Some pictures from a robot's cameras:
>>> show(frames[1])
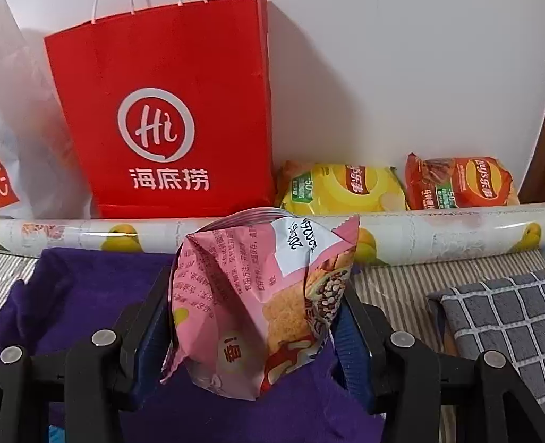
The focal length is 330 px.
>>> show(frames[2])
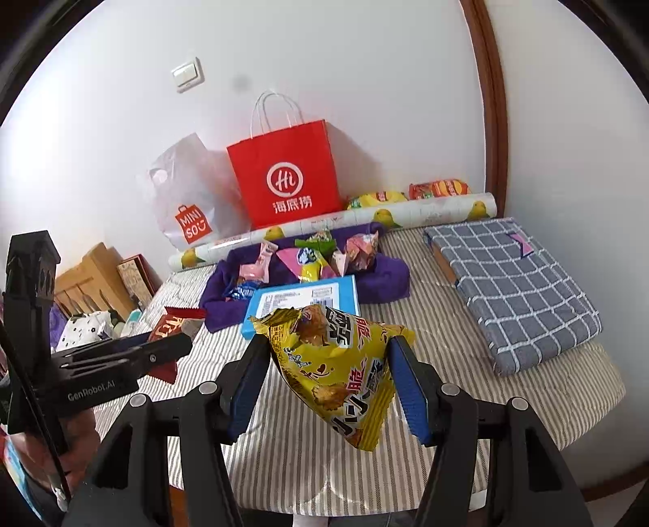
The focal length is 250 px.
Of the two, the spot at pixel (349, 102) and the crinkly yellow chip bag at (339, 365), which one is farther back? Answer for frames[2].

the spot at pixel (349, 102)

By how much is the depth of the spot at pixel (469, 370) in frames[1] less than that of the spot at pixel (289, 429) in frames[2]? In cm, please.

17.6 cm

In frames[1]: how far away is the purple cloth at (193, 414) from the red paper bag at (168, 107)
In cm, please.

approx. 27.6 cm

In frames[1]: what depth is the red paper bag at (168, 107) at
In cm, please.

approx. 28.7 cm

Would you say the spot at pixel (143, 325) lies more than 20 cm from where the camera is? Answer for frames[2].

yes

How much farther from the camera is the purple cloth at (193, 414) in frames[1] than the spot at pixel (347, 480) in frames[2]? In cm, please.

4.4 cm

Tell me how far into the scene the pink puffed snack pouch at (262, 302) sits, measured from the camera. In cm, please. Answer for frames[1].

approx. 8.9 cm

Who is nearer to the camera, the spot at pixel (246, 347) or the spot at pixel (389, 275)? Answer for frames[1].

the spot at pixel (246, 347)

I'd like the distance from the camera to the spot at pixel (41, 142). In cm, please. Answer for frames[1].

approx. 31.5 cm

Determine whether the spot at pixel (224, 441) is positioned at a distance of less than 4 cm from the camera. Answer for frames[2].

no

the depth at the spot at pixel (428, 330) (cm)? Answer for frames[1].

approx. 28.9 cm

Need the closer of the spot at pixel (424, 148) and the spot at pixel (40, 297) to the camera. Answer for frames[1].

the spot at pixel (40, 297)

